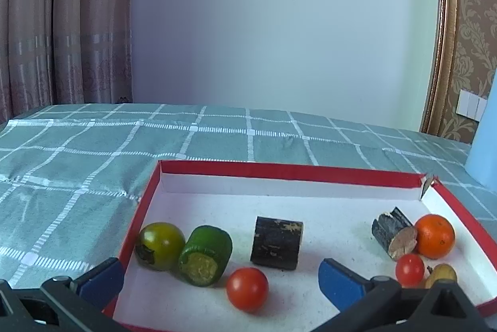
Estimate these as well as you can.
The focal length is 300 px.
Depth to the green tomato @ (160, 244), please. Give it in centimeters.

19.1 centimeters

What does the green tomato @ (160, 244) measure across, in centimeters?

3.1 centimeters

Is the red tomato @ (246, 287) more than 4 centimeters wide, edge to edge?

No

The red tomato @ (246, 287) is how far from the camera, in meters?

0.170 meters

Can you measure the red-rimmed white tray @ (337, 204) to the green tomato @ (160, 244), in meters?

0.191 meters

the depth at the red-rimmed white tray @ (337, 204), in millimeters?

293 millimeters

